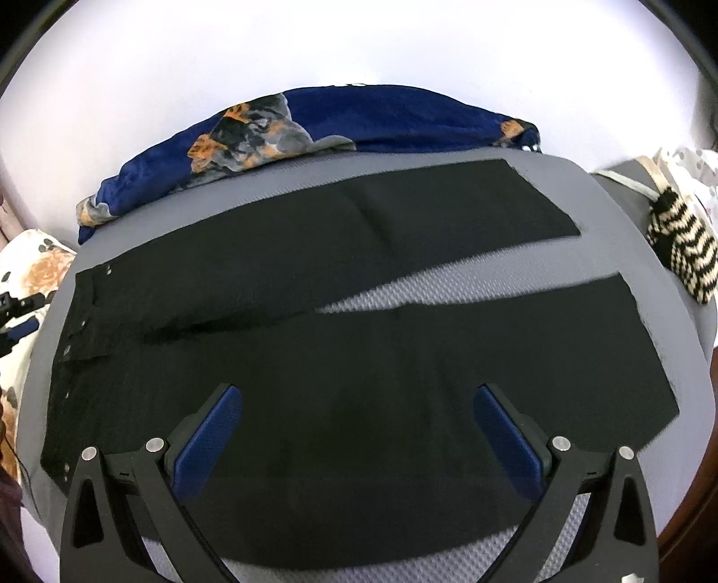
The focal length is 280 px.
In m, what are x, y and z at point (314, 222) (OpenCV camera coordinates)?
(-0.050, -0.093, 0.304)

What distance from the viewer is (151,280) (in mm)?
268

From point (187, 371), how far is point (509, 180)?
467 mm

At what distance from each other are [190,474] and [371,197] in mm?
327

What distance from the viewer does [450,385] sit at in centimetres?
18.6

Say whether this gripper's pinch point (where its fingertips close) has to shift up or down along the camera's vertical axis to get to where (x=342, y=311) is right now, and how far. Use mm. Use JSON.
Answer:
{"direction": "up", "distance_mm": 30}

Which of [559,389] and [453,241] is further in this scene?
[453,241]

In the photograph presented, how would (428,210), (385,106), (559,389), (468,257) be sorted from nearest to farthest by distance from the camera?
(559,389) < (468,257) < (428,210) < (385,106)

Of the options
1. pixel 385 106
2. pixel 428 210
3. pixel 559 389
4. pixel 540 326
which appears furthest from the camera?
pixel 385 106

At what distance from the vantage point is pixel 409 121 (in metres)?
0.36

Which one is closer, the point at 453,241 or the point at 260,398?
the point at 260,398

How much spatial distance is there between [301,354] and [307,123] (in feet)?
1.15

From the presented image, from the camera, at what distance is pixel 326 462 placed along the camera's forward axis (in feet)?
0.54

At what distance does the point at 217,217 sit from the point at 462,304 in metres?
0.33

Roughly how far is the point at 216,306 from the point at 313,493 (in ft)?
0.60

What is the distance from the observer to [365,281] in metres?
0.25

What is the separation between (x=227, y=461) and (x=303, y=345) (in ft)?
0.37

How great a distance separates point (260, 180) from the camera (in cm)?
39.3

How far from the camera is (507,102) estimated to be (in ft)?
1.25

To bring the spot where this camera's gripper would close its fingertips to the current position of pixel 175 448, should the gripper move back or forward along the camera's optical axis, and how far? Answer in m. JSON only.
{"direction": "back", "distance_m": 0.068}

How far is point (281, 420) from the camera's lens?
0.18 m

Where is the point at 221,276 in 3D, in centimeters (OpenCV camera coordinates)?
(-14.3, -2.8, 26.3)

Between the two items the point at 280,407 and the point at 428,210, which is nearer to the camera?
the point at 280,407

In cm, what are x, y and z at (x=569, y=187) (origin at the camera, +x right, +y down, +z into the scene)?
(35.9, -19.7, 33.7)

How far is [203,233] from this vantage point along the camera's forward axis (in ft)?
1.04

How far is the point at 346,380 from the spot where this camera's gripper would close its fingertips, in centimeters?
7.2

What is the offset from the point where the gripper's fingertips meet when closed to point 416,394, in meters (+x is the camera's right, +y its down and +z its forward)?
(0.040, 0.028, 0.056)
